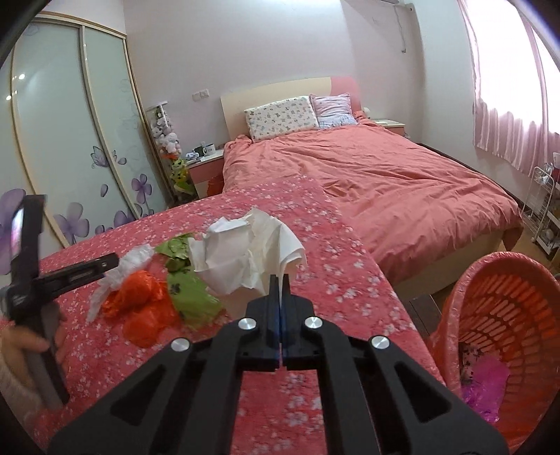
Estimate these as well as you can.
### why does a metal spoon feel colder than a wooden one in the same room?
Metal conducts heat away from your hand faster than wood does, so it feels colder at the same temperature.

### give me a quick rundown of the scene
It's a bedroom with a made bed at the back and a sliding wardrobe on the left. In the foreground, crumpled bag-like items lie on a floral-patterned surface with a round bin beside it. A dark gripper comes in from the bottom, and a hand holding a black device is at the left edge.

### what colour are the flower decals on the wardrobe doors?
The flower decals are purple.

### At what distance from the camera does the green bag at (193, 298) appear? No need to be exact. Write numbers in words.
Twenty centimetres

### What's the camera's distance to the pink quilt at (385, 182)? No need to be exact. Write numbers in words.
Eighty-nine centimetres

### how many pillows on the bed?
Two pillows

